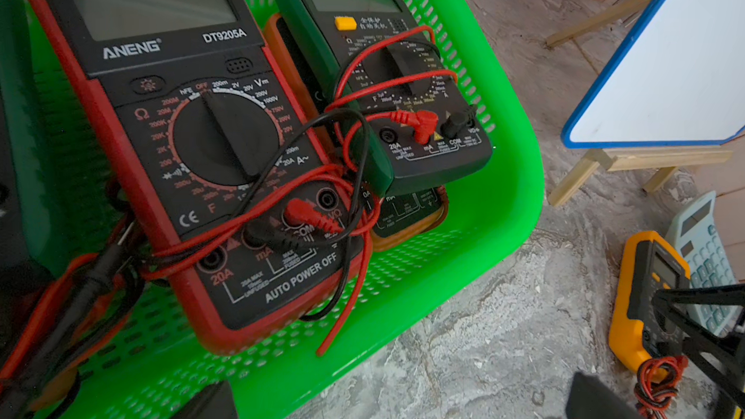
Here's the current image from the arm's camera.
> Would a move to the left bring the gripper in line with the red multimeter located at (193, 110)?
yes
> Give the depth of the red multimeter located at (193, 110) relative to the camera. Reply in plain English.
Estimated at 15.9 cm.
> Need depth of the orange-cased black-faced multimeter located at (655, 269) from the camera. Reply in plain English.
Its depth is about 36.7 cm.
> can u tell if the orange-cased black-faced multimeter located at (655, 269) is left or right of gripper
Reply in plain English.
I'd say right.
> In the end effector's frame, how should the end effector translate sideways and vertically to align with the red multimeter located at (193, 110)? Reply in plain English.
It's 9.3 cm left and 4.7 cm up.
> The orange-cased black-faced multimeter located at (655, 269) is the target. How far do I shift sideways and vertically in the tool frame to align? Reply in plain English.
Move 26.2 cm right and 14.5 cm down.
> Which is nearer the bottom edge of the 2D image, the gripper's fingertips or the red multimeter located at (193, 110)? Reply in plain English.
The gripper's fingertips are nearer the bottom of the 2D image than the red multimeter located at (193, 110).
